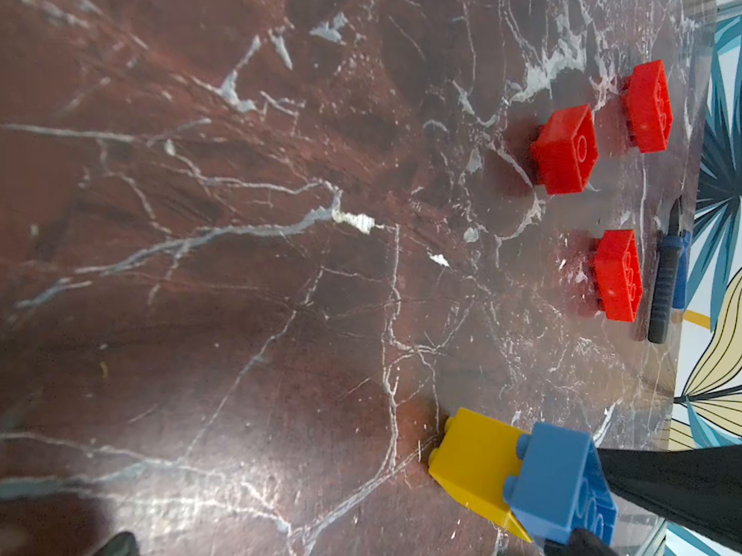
Forward distance along the tool axis, fingertips to the yellow brick seen at (472, 460)? Tell me briefly.
=> 6.9 centimetres from the fingertips.
Would you say the yellow brick seen at (472, 460) is left or right of the gripper? Tell me briefly.
=> Hmm, right.
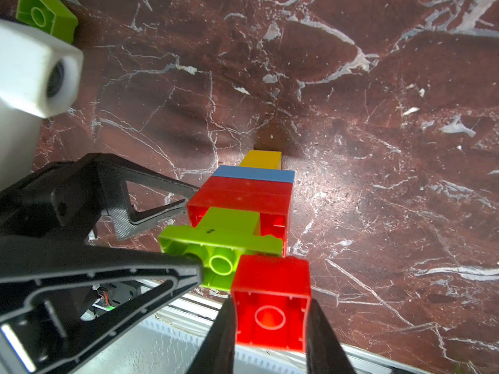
Forward distance along the tool axis, fingertips to the red block seen at (245, 201)? Tell me briefly.
=> 5.8 centimetres from the fingertips.
Would you say the red block seen at (245, 201) is left or right of the gripper? Tell me briefly.
=> Hmm, left.
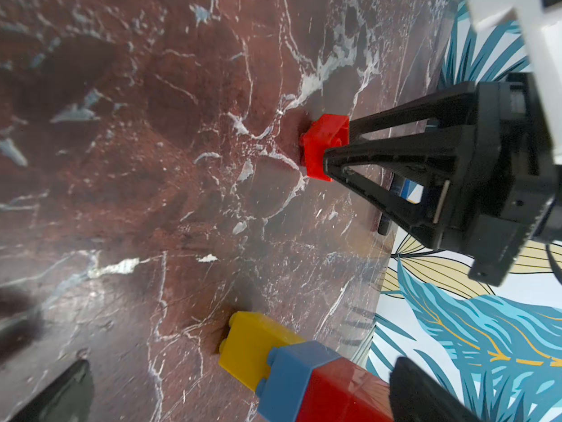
Forward distance along the tool axis, fingertips to the yellow brick seen at (249, 347)? Tell me briefly.
=> 6.1 centimetres from the fingertips.
Would you say the small red brick seen at (322, 147) is left or right of the gripper? Tell me briefly.
=> Hmm, right.
